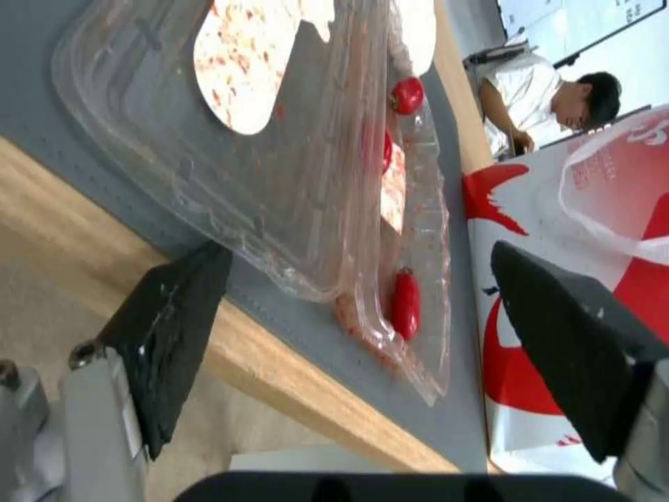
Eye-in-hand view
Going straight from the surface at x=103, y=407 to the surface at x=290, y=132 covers 133 millimetres.
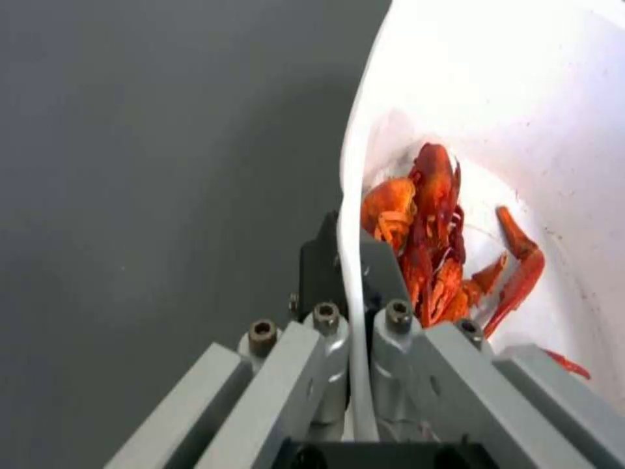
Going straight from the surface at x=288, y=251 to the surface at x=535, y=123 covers 166 millimetres.
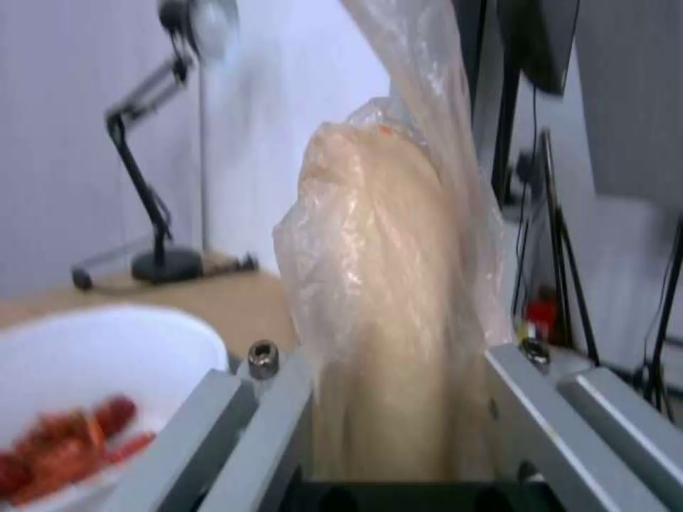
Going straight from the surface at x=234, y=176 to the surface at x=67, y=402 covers 581 millimetres.
